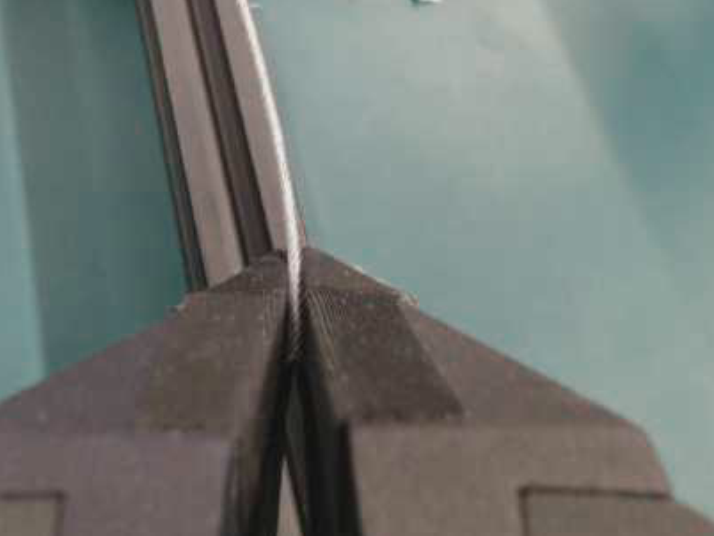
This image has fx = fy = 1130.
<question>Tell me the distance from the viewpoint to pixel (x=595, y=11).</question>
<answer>Estimated at 29.9cm.</answer>
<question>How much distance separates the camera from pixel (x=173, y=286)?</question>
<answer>The depth is 22.9cm.</answer>
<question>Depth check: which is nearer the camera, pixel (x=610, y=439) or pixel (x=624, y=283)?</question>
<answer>It's pixel (x=610, y=439).</answer>
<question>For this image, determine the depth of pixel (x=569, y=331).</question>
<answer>Its depth is about 13.3cm.</answer>
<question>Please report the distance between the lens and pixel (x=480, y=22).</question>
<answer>28.8cm, roughly.</answer>
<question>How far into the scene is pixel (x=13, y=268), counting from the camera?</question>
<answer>Depth: 22.2cm.</answer>
